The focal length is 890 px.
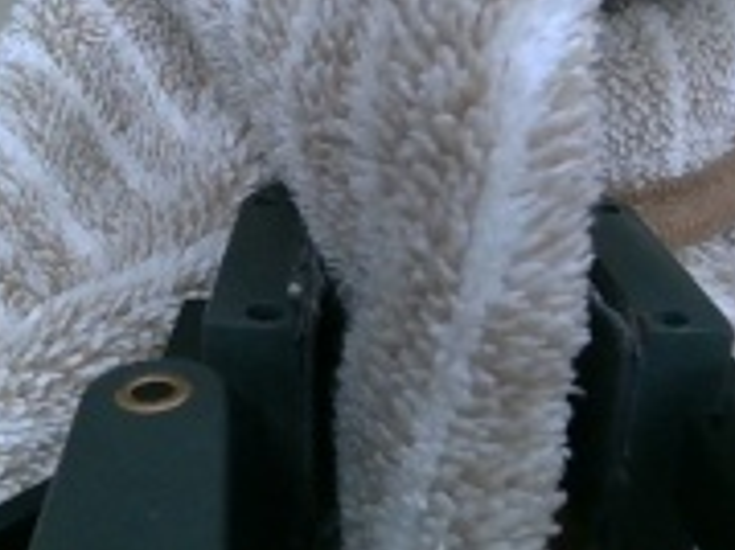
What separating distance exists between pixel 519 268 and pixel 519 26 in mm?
19

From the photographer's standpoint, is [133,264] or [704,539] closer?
[704,539]

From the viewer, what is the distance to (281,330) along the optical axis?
0.07 m

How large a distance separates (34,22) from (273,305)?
0.209ft

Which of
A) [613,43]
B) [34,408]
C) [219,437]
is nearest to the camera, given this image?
[219,437]

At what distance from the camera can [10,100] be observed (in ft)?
0.37

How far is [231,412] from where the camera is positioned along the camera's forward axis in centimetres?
7.6

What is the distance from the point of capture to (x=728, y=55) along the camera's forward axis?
0.370ft

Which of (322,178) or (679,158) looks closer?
(322,178)

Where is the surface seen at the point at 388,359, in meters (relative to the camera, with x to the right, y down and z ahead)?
(0.002, 0.007, 0.078)

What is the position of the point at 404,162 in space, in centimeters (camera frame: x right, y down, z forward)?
(0.3, -1.0, 7.5)

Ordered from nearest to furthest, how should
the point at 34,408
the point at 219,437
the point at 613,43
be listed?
the point at 219,437 → the point at 34,408 → the point at 613,43

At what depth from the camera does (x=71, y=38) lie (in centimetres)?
11.3

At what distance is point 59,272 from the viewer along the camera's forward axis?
0.332ft

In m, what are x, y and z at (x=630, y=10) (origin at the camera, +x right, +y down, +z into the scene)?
(0.034, -0.034, 0.113)

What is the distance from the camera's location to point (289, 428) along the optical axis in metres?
0.08

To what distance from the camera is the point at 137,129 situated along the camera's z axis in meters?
0.11

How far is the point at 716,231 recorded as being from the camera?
0.382 feet

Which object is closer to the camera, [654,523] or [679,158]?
[654,523]

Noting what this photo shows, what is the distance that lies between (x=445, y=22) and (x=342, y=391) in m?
0.03
